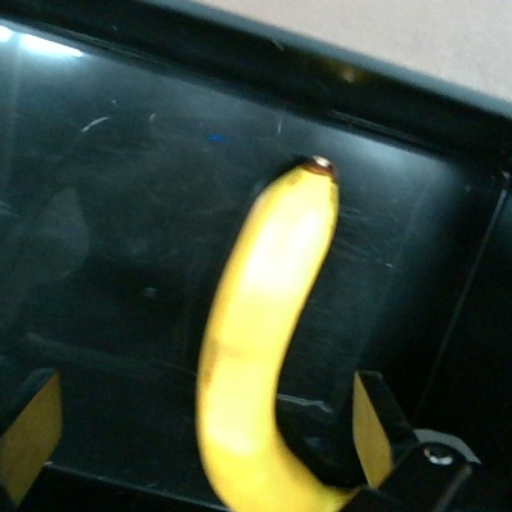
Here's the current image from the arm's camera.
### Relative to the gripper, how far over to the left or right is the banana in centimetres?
I'd say 1.8 cm right.

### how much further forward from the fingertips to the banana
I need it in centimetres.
5.2 cm from the fingertips.

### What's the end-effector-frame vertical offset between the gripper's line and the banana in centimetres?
Shift 6.1 cm down to line up.

